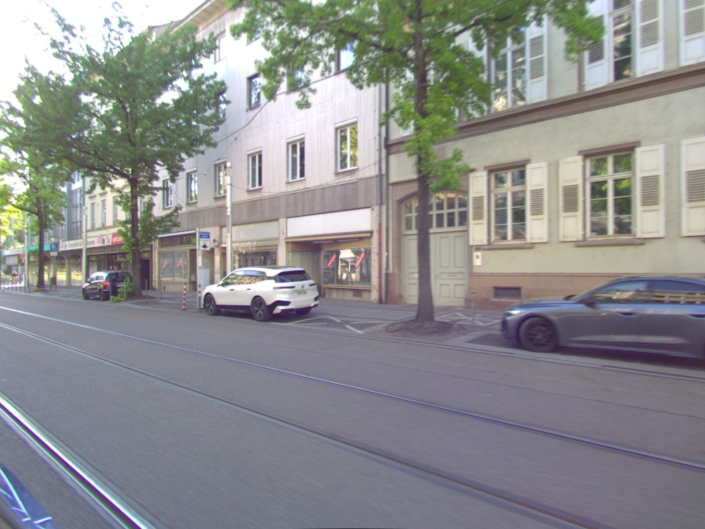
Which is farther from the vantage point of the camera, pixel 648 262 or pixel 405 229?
pixel 405 229

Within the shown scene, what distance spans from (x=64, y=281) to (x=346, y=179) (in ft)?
132

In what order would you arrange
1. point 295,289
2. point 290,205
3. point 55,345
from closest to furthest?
point 55,345 → point 295,289 → point 290,205

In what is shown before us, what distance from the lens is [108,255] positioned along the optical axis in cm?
3586

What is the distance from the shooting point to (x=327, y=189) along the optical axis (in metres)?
19.2

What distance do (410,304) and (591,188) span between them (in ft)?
23.6

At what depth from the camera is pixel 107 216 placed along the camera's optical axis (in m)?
36.3

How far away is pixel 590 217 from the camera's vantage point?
1248 cm

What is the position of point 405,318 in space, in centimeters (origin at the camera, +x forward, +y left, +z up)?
(1352, -163, -162)

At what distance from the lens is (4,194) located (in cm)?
3199

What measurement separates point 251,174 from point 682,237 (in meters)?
18.8

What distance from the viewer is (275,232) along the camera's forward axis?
21.7 m

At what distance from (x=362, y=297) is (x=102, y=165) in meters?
17.0

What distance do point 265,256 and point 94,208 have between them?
20.5 m

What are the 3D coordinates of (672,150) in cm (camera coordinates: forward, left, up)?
(1106, -808, 280)

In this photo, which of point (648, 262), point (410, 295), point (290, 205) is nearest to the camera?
point (648, 262)

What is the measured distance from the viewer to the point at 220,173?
2578 cm

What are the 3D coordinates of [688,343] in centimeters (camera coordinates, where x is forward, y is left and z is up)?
(679, -521, -119)

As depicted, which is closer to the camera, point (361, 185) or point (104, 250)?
point (361, 185)

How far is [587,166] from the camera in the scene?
1249 cm

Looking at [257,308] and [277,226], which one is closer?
[257,308]

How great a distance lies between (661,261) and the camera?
1120 centimetres

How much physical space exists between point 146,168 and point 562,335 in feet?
66.2
